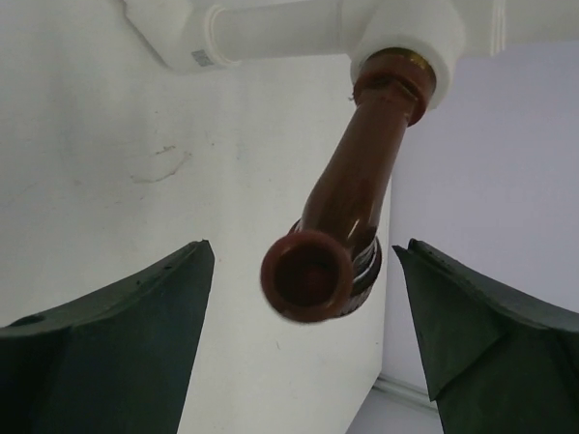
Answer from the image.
(1) From this vantage point, how far off is the brown faucet at (x=319, y=274)?
[A] 10 cm
[B] 21 cm
Solution: A
